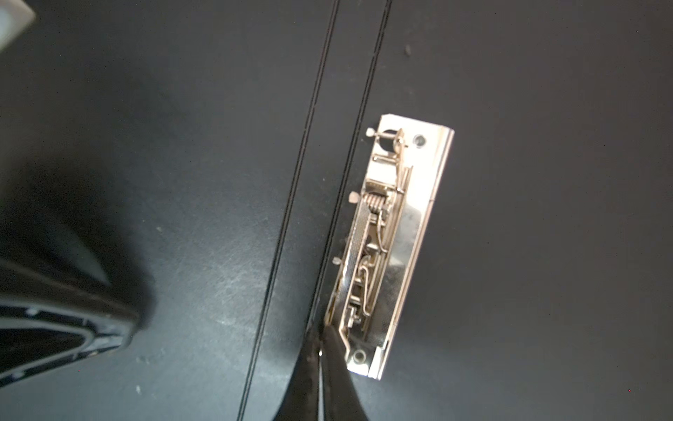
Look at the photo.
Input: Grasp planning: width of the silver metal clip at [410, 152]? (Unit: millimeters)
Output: To fit around the silver metal clip at [410, 152], the fingers should spread 33 millimeters.
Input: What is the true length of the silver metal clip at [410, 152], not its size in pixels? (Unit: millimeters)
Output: In real life, the silver metal clip at [410, 152] is about 93 millimeters long.
